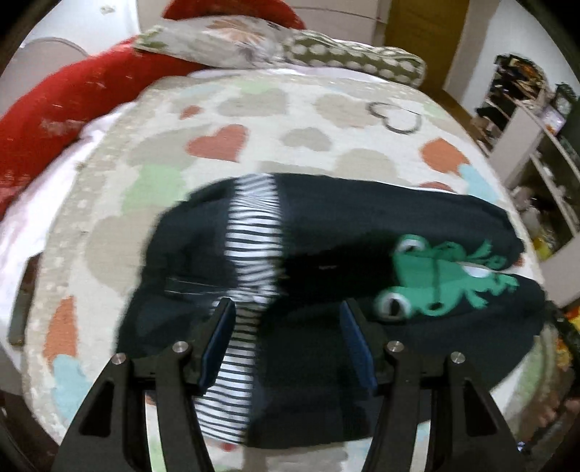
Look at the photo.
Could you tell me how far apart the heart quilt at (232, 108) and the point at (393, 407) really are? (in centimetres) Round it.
42 cm
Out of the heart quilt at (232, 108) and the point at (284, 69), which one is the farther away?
the point at (284, 69)
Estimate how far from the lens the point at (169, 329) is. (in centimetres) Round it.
14 cm
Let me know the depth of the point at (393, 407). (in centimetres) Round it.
5 cm
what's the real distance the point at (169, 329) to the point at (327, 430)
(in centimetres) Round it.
13 cm
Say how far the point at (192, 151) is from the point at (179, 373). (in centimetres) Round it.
28 cm
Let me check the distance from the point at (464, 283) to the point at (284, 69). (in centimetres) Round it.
61 cm
